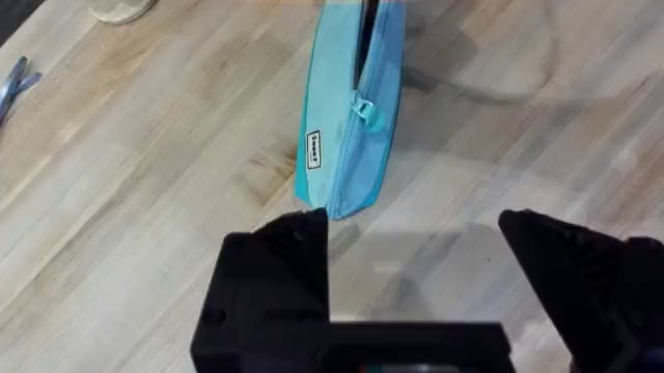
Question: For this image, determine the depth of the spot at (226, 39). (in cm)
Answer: about 41.9 centimetres

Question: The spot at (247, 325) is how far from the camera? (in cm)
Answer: about 13.0 centimetres

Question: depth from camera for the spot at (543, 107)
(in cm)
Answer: about 34.4 centimetres

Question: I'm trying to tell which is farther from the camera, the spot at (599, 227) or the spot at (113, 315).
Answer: the spot at (113, 315)

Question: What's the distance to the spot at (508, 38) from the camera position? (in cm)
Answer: about 36.2 centimetres

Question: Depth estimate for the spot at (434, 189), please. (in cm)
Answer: about 34.8 centimetres

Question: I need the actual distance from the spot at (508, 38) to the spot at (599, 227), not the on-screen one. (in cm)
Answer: about 19.0 centimetres

